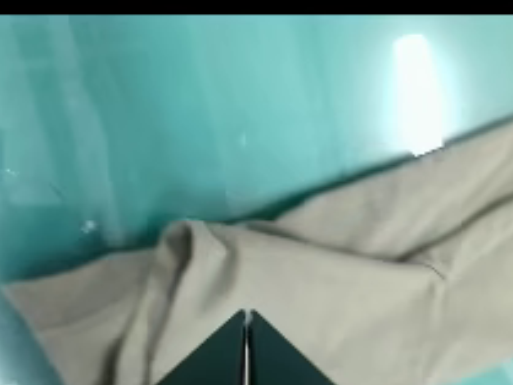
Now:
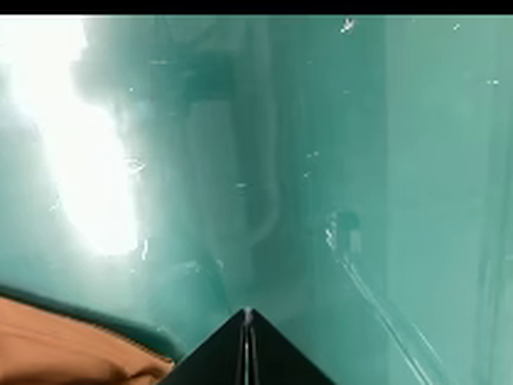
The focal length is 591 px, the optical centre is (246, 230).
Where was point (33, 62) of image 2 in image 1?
out of view
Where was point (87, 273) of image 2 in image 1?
out of view
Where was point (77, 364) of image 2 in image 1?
out of view
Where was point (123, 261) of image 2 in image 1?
out of view
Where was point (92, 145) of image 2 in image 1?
out of view
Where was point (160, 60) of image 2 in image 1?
out of view
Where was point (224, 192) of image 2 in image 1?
out of view
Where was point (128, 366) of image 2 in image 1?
out of view
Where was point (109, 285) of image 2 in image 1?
out of view
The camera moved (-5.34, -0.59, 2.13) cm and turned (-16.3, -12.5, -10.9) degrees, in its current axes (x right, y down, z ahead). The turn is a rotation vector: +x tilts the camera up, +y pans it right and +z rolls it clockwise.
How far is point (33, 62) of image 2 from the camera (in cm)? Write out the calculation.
Match in image 1: out of view, so can't triangulate
Estimated depth ≈ 24.6 cm
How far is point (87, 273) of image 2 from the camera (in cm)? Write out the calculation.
Match in image 1: out of view, so can't triangulate
Estimated depth ≈ 29.2 cm
